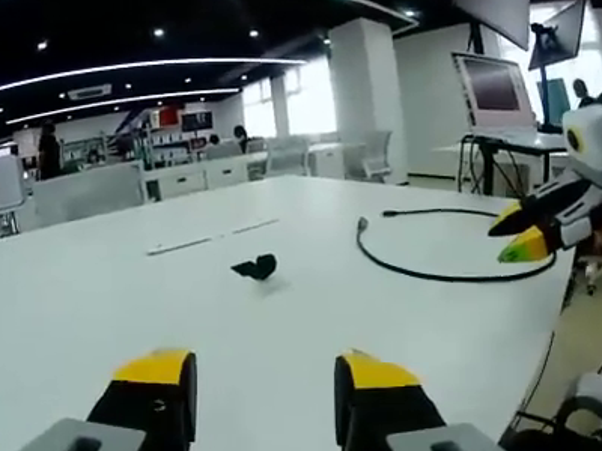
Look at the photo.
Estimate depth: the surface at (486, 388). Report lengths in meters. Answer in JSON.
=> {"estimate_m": 0.185}
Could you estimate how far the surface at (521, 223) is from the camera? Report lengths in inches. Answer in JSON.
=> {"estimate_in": 10.8}
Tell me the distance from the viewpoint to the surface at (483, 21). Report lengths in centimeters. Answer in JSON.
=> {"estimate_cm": 61.3}
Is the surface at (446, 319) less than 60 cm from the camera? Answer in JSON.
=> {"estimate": true}
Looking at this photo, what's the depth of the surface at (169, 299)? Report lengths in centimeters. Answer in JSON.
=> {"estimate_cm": 36.5}
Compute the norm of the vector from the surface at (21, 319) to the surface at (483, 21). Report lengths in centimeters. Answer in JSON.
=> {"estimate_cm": 114.3}
